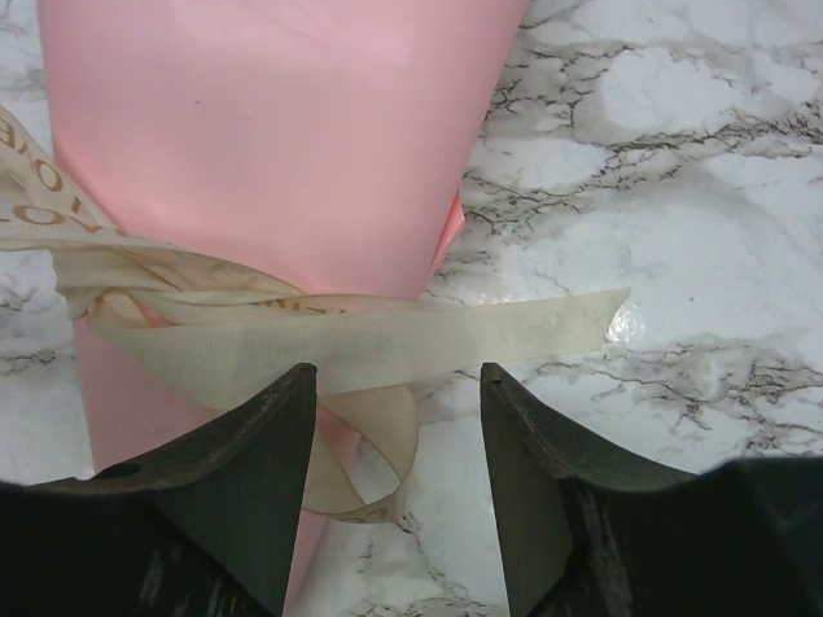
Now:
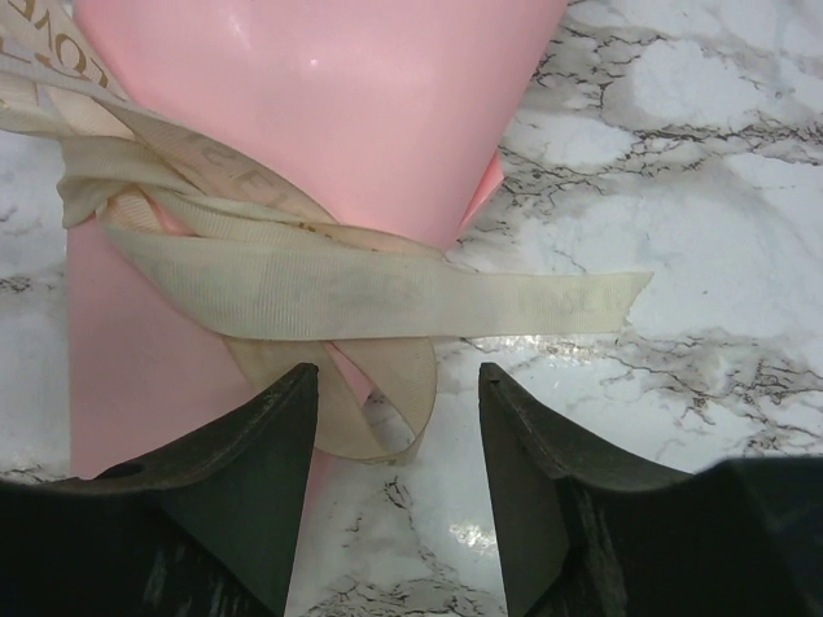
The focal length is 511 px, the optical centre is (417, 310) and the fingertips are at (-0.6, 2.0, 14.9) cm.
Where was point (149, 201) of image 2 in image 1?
[132, 298]
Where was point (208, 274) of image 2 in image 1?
[188, 356]
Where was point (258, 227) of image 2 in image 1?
[230, 311]
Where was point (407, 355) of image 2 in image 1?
[385, 403]
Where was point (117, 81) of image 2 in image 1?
[89, 196]
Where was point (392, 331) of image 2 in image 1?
[367, 383]
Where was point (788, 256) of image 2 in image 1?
[775, 253]
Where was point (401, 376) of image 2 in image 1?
[382, 422]
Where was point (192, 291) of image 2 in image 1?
[176, 372]
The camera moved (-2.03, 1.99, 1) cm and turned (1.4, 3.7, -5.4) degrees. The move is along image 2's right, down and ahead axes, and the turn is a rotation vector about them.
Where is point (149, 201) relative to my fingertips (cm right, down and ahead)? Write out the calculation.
Match in image 1: (132, 298)
Lens distortion: small
Without the rotation = (132, 298) rotated by (-1.4, -3.7, 5.4) degrees = (89, 281)
Shift in y = 281 - 201 = 80 px
Pixels from centre = 281 - 310 = -29 px
Depth = (focal length * move down - pixels from centre * move ahead) / shift = (511 * 1.99 - (-29) * 1) / 80 = (1016.89 - (-29)) / 80 = 1045.89 / 80 = 13.1 cm
Right of the camera = (x - centre x) * depth / focal length = (149 - 417) * 13.1 / 511 = -6.9 cm
Down from the camera = (y - centre y) * depth / focal length = (201 - 310) * 13.1 / 511 = -2.8 cm
Offset = (right, down, depth) - fingertips = (-6.9, -2.8, 13.1) - (-0.6, 2.0, 14.9) = (-6.3, -4.8, -1.8) cm
Between the fingers? no
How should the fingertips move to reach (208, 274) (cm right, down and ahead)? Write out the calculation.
Match in image 1: (188, 356)
Lens distortion: small
Without the rotation = (188, 356) rotated by (-1.4, -3.7, 5.4) degrees = (143, 346)
Shift in y = 346 - 274 = 72 px
Pixels from centre = 346 - 310 = 36 px
Depth = (focal length * move down - pixels from centre * move ahead) / shift = (511 * 1.99 - 36 * 1) / 72 = (1016.89 - 36) / 72 = 980.89 / 72 = 13.6 cm
Right of the camera = (x - centre x) * depth / focal length = (208 - 417) * 13.6 / 511 = -5.6 cm
Down from the camera = (y - centre y) * depth / focal length = (274 - 310) * 13.6 / 511 = -1.0 cm
Offset = (right, down, depth) - fingertips = (-5.6, -1.0, 13.6) - (-0.6, 2.0, 14.9) = (-5.0, -3.0, -1.3) cm
Between the fingers? no
